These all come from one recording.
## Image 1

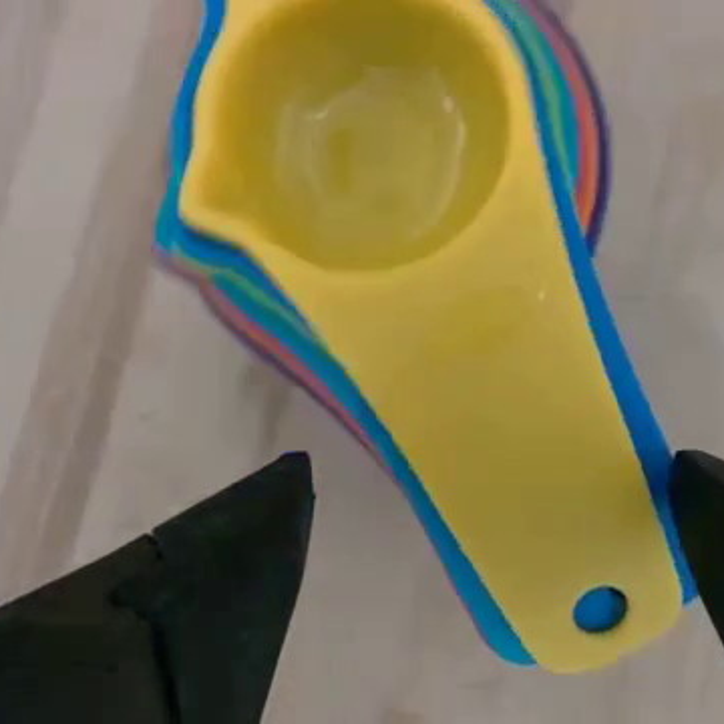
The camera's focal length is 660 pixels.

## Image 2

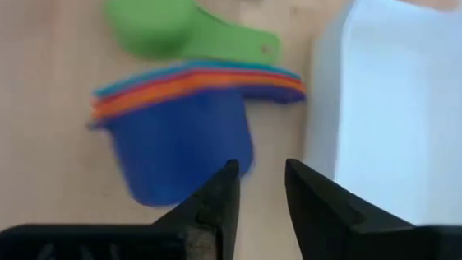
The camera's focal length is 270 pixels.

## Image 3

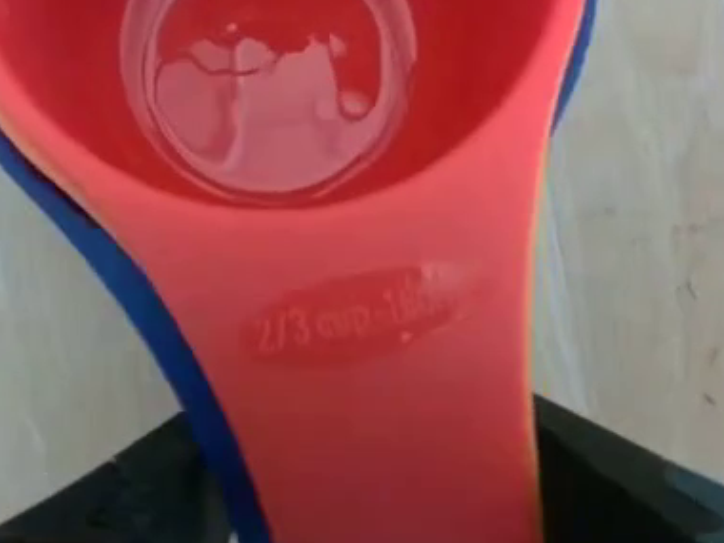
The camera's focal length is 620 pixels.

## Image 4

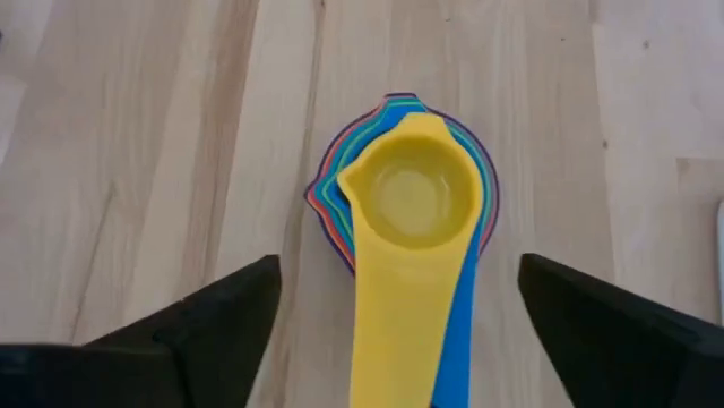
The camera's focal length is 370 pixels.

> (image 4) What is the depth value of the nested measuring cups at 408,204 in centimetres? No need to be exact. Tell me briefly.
About 16 cm from the camera.
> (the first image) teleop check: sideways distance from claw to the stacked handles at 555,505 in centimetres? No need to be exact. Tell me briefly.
Probably 1 cm to the right.
